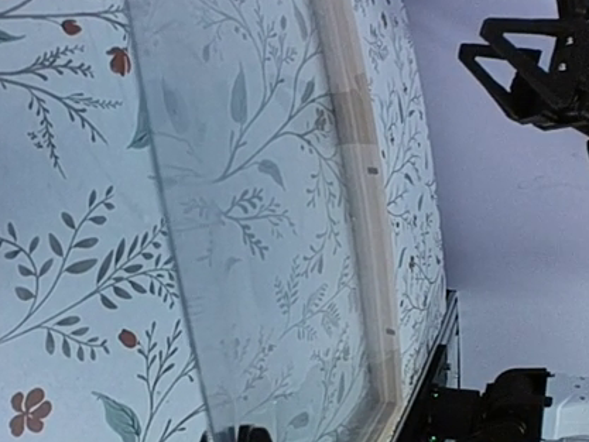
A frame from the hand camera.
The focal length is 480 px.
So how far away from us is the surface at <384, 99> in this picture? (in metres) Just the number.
0.429
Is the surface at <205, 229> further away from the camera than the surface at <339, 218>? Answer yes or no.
No
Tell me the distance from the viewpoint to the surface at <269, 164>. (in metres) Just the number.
0.252
